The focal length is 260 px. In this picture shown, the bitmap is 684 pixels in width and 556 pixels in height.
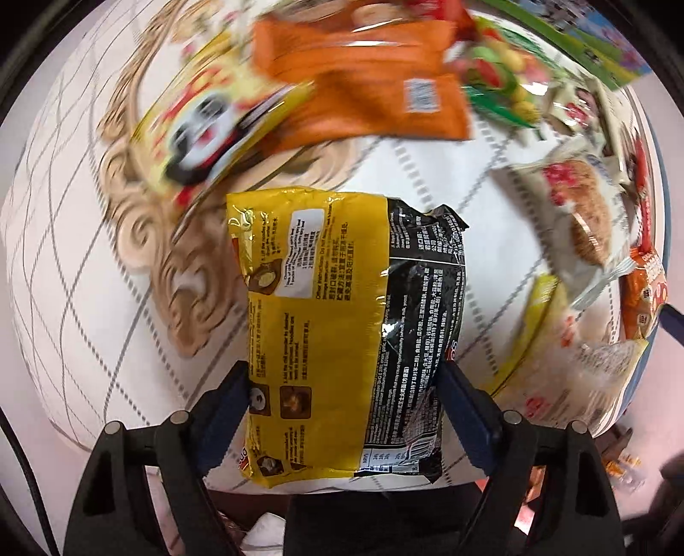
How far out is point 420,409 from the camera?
0.10 metres

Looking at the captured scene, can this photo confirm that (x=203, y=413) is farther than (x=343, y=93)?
No

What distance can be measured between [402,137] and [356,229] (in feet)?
0.21

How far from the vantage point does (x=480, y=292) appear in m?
0.12

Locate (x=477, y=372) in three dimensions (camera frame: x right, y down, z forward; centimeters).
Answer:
(7.3, 4.4, 12.6)

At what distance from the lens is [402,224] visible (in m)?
0.09

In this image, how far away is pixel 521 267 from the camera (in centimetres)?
12.0

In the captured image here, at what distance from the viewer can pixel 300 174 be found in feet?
0.36

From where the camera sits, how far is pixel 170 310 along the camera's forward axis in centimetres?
11.4

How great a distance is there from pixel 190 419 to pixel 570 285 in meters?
0.19

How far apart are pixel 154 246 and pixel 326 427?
117mm

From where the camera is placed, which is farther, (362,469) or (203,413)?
(362,469)

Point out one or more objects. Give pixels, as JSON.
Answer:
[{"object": "quilted bed cover", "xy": [85, 273]}]

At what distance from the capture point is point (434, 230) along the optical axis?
3.77 inches

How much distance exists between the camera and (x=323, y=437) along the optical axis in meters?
0.10

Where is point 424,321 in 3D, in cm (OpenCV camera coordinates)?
(3.0, 1.1, 9.3)
